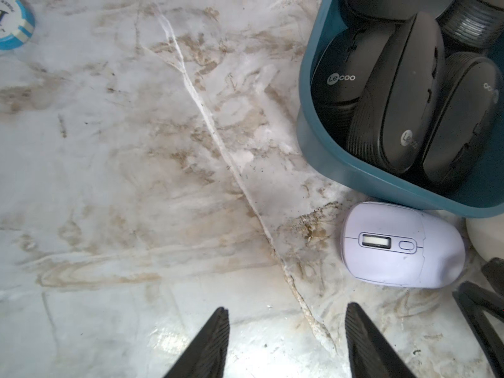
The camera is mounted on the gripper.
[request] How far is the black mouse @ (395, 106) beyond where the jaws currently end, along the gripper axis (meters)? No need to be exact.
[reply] 0.07 m
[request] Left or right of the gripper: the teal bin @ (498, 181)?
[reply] Right
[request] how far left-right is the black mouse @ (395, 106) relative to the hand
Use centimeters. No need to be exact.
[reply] Right: 6 cm
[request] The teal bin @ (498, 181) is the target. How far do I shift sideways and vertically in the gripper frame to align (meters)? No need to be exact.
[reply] Right: 0.15 m and up: 0.03 m
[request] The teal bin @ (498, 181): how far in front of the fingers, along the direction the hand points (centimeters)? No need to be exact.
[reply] 8 cm
